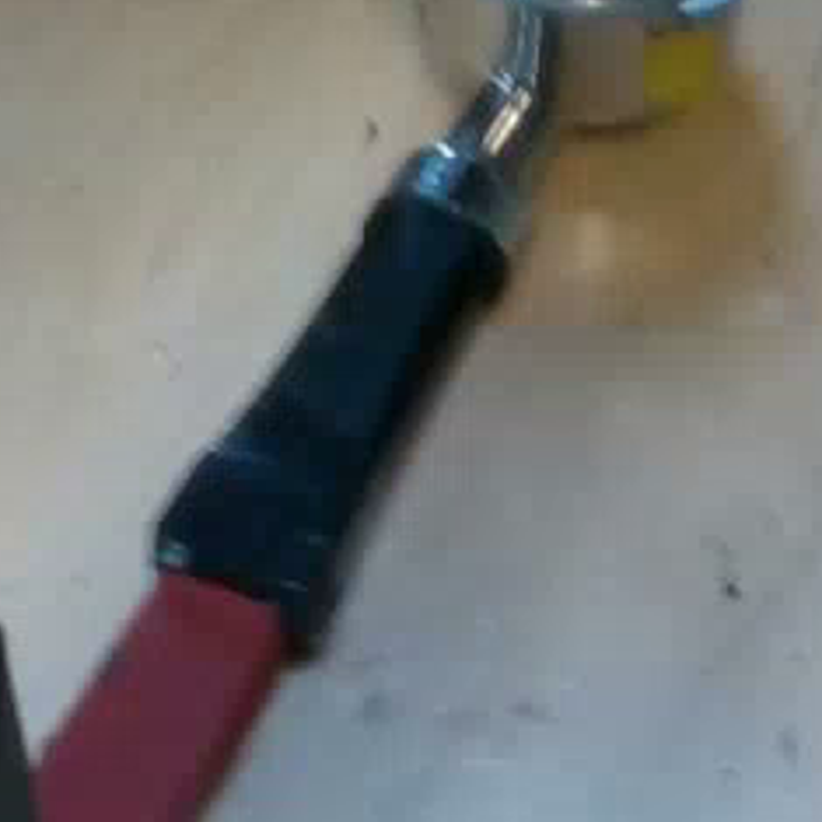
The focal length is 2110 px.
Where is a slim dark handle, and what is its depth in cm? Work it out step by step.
Location: (274, 494)
Edges: (235, 585), (439, 206)
Apparent size = √((439 - 235)² + (585 - 206)²) = 430 px
Real size ≈ 6.9 cm
Depth = focal length × real size / apparent size = 2110 × 6.9 / 430 = 33.9 cm
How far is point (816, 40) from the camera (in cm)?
38.7
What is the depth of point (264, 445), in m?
0.32
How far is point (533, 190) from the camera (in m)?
0.36
